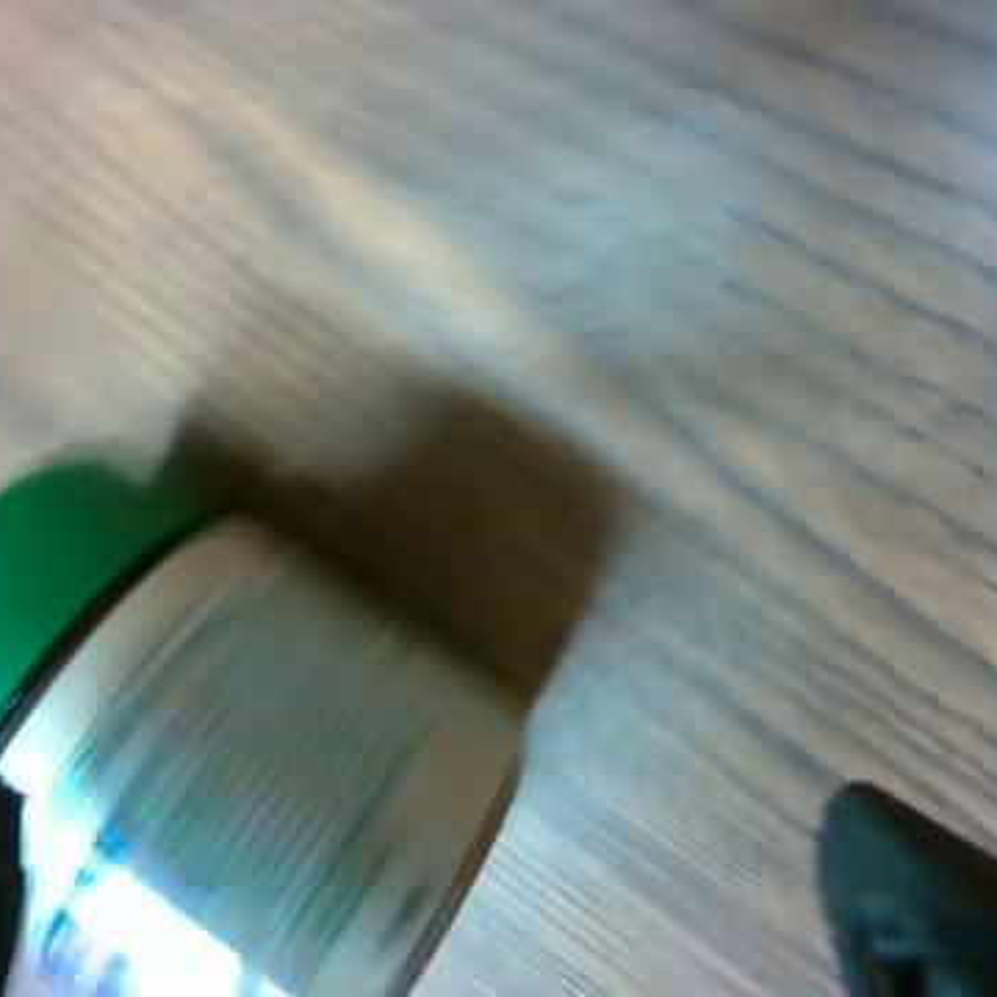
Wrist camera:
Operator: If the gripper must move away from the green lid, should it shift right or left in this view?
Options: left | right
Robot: right
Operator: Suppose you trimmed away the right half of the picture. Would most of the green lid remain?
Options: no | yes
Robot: yes
